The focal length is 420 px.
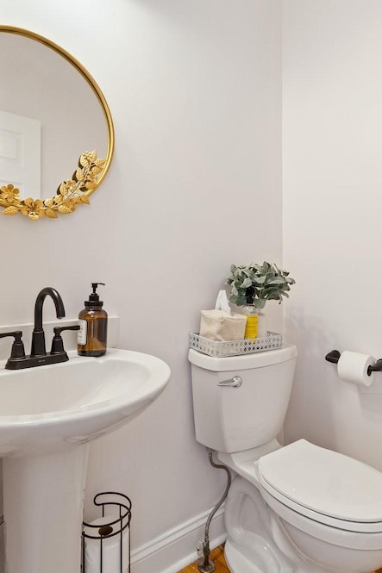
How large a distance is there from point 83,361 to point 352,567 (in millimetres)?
884

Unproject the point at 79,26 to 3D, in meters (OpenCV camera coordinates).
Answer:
(-0.34, -0.79, 1.22)

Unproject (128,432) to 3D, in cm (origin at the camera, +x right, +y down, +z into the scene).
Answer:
(-20, 48, 139)

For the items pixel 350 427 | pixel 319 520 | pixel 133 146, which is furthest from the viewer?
pixel 350 427

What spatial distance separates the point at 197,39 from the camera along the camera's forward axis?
5.03 feet

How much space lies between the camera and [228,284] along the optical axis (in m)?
1.65

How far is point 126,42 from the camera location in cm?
133

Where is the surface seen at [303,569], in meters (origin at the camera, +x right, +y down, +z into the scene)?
(0.33, 0.82, 1.27)

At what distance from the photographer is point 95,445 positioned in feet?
4.30

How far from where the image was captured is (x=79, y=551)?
3.41 ft

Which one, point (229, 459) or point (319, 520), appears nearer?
point (319, 520)

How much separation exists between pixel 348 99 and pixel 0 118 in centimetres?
130

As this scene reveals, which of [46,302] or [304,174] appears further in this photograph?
[304,174]

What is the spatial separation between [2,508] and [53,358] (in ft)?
1.40

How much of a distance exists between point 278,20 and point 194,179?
96 centimetres

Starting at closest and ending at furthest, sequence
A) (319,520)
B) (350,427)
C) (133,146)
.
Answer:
(319,520) < (133,146) < (350,427)

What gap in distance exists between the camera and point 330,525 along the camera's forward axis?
1113 millimetres

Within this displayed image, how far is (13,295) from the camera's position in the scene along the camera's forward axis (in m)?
1.14

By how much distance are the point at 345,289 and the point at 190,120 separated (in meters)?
0.90

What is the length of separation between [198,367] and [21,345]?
2.08 ft

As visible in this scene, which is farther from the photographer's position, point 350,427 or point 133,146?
point 350,427

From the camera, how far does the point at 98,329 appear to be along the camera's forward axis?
46.8 inches

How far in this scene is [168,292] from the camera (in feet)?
4.89
